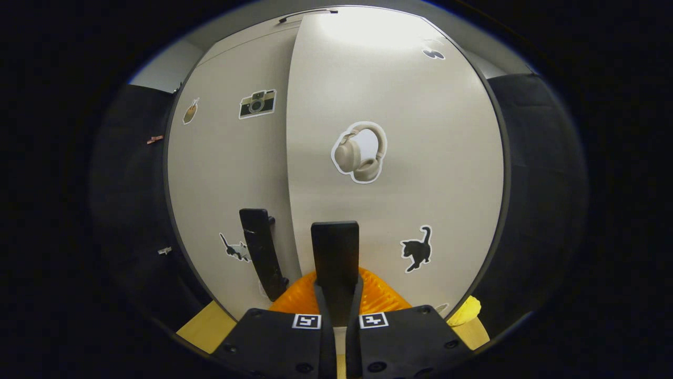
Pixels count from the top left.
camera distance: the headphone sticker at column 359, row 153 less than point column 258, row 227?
Yep
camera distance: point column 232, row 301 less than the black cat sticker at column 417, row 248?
Nope
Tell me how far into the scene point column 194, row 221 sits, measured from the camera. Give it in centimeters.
21.7 cm
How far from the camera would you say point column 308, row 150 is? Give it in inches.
4.9 in
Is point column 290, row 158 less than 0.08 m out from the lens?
Nope
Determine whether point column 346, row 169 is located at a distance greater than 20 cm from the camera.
Nope
